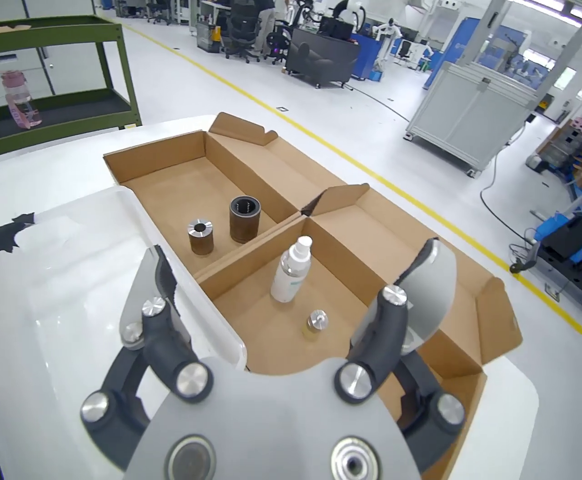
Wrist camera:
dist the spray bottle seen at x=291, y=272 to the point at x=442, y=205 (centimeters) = 198.5
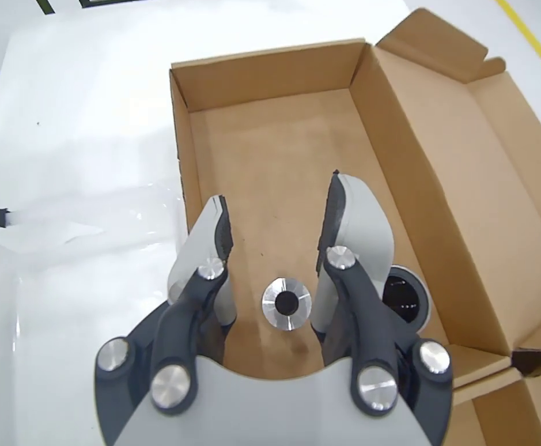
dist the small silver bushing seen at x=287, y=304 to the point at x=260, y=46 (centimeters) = 32.4
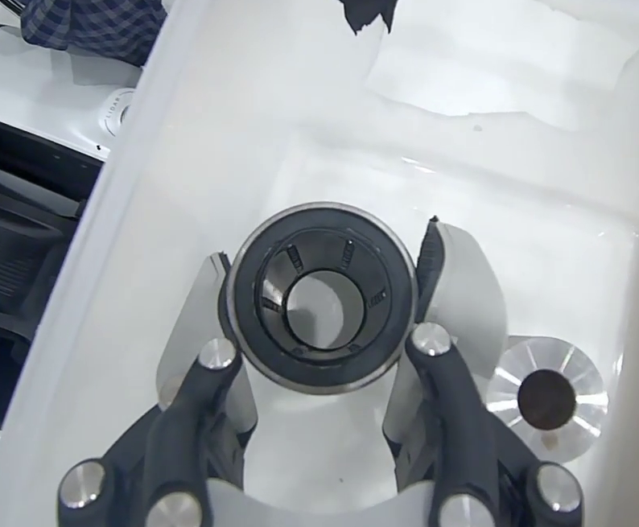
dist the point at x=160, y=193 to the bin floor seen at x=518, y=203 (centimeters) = 15.0
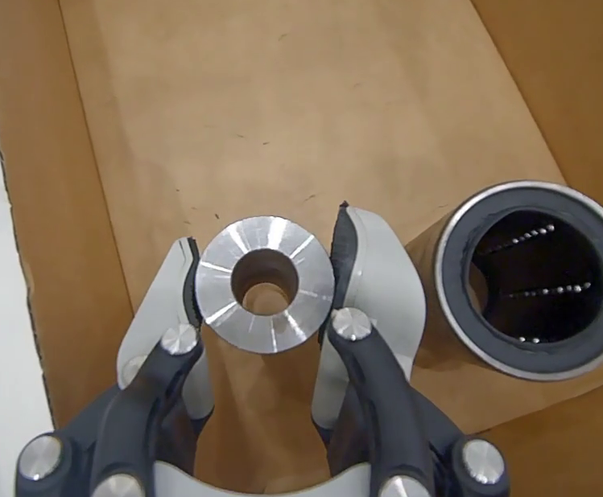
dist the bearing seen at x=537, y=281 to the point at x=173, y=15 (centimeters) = 20.5
